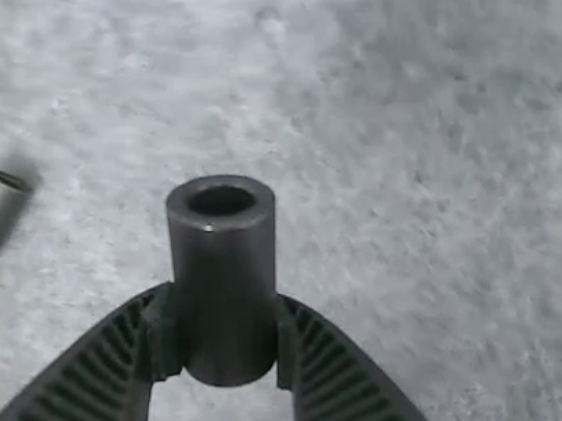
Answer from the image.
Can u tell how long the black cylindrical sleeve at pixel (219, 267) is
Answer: roughly 1.6 inches
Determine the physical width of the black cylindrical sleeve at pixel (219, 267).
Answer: roughly 0.7 inches
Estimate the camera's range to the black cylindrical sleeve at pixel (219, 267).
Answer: roughly 4.3 inches
